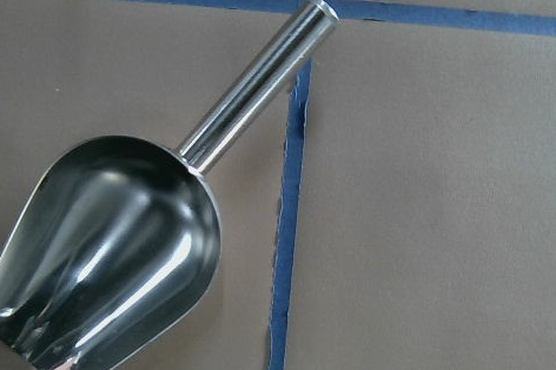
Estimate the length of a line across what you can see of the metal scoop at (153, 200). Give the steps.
Physical size ≈ 23.4 cm
Edges: (20, 353), (325, 3)
Size in the image = √((325 − 20)² + (353 − 3)²) = 464 px
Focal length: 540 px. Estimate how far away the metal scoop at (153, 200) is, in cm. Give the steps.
Distance from the camera = focal length × physical size ÷ size in the image = 540 × 23.4 ÷ 464 = 27.2 cm
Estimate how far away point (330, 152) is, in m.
0.300
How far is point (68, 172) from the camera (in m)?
0.265
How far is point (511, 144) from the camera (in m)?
0.299
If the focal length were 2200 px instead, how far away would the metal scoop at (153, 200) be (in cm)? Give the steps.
Distance from the camera = focal length × physical size ÷ size in the image = 2200 × 23.4 ÷ 464 = 110.9 cm
